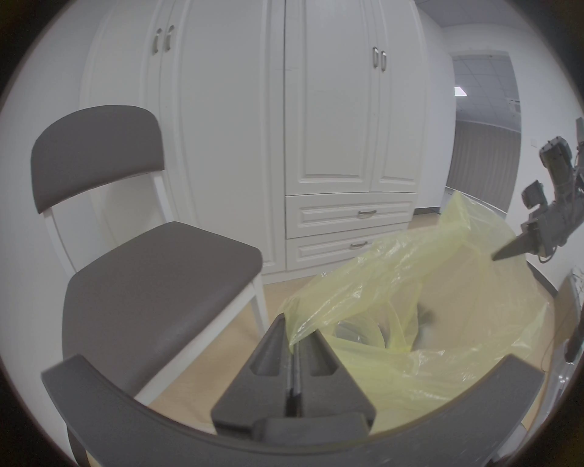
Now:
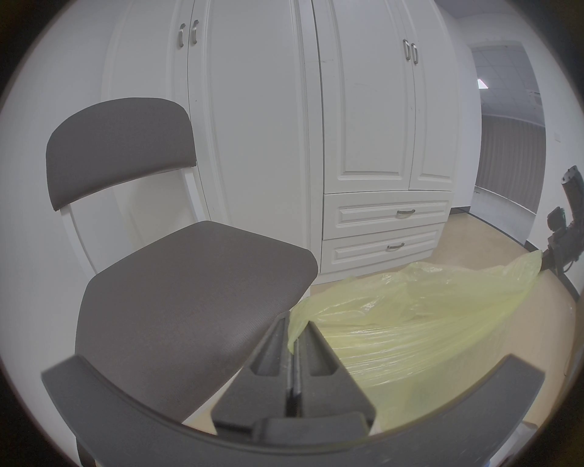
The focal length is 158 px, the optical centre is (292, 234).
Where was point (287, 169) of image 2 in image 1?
[250, 172]
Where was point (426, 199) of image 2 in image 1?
[388, 200]
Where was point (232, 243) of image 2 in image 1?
[193, 243]
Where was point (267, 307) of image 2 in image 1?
[213, 294]
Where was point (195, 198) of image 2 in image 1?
[164, 200]
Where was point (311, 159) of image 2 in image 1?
[273, 163]
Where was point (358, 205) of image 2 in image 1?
[319, 206]
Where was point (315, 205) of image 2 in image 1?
[277, 206]
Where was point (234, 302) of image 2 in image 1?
[188, 290]
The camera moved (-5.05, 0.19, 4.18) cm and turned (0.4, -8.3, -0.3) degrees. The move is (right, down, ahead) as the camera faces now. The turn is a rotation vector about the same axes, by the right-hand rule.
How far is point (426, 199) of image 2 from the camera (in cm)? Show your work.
Same point in image 1: (388, 200)
Lens distortion: too large to triangulate
Depth by eye ≈ 59.9 cm
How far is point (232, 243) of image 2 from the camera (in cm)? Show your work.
Same point in image 1: (193, 243)
Lens distortion: too large to triangulate
Depth by eye ≈ 28.1 cm
